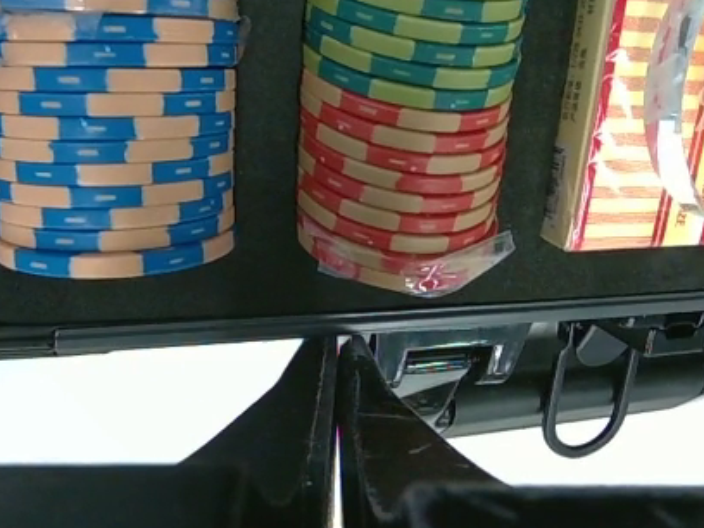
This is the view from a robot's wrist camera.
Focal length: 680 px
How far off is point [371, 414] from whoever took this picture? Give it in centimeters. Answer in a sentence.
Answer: Point [371, 414] has a depth from the camera of 9.6 cm.
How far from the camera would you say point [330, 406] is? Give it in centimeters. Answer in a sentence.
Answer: Point [330, 406] sits 10.2 cm from the camera.
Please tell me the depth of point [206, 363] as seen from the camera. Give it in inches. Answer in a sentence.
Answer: Measured from the camera, point [206, 363] is 7.2 in away.
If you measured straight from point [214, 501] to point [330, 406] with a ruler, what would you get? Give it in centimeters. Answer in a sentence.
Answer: The estimated distance from point [330, 406] to point [214, 501] is 6.9 cm.
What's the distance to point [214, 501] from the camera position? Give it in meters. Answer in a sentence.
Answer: From where the picture was taken, point [214, 501] is about 0.034 m away.
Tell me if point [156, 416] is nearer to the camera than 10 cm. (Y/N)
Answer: N
